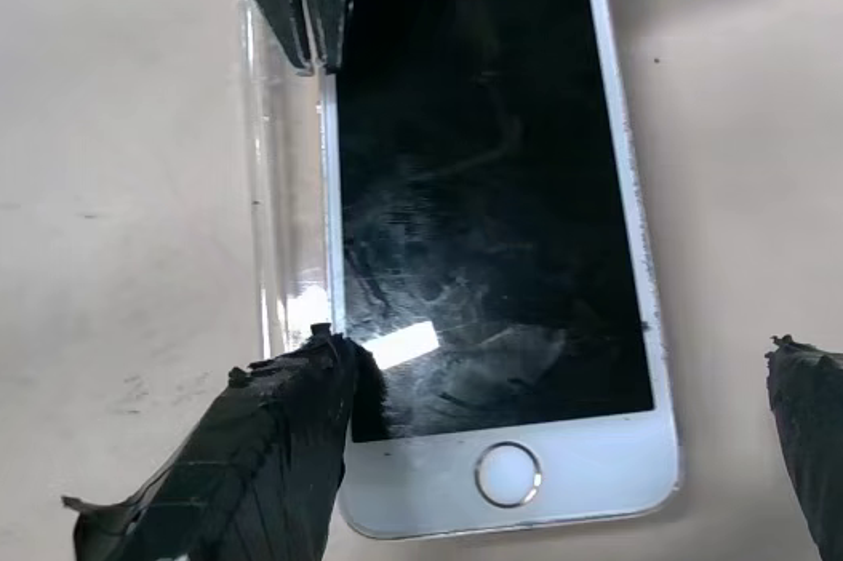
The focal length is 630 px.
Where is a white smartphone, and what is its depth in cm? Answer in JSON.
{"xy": [491, 262], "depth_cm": 10.5}
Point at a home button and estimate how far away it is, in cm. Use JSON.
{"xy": [509, 477], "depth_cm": 9.7}
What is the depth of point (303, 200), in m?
0.127
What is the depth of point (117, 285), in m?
0.123
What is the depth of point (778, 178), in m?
0.125
